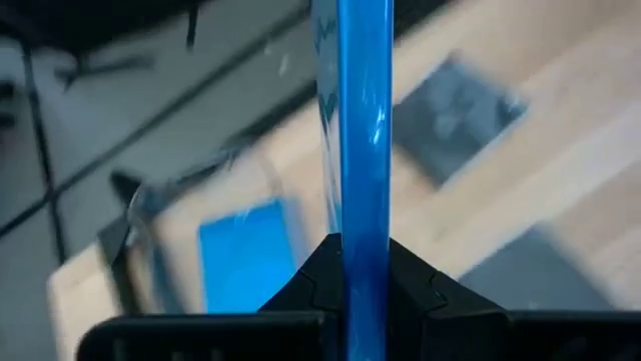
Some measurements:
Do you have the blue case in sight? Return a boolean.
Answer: true
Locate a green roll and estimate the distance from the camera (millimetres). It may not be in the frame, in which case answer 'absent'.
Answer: absent
